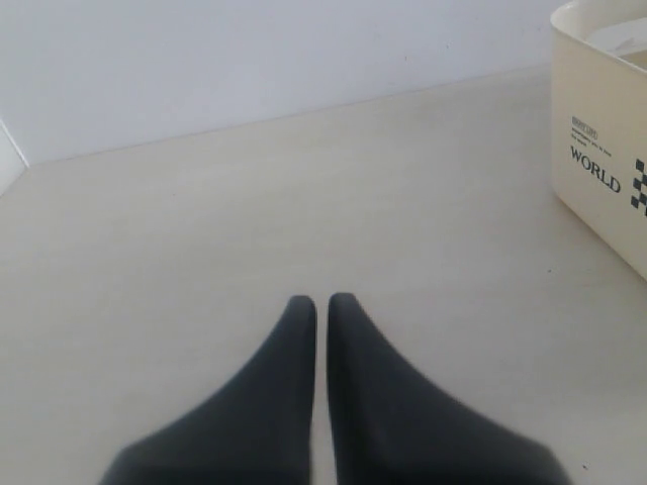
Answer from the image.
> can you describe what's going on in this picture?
it's a mostly empty, pale tabletop with a plain whitish wall behind it. a cream container with 'world' printed on it is partly in view on the right, and two dark gripper fingers poke in from the bottom.
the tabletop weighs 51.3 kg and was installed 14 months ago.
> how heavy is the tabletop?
the tabletop weighs 51.3 kg.
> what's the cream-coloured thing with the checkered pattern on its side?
it looks like an open-topped bin or box with printing on its side.
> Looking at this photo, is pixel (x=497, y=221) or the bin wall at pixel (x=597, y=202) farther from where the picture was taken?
pixel (x=497, y=221)
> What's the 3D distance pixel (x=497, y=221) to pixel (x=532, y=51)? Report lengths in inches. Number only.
13.3
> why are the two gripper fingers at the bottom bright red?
they aren't red, the two gripper fingers are black.
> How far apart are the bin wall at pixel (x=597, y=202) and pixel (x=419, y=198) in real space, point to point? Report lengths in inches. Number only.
6.0
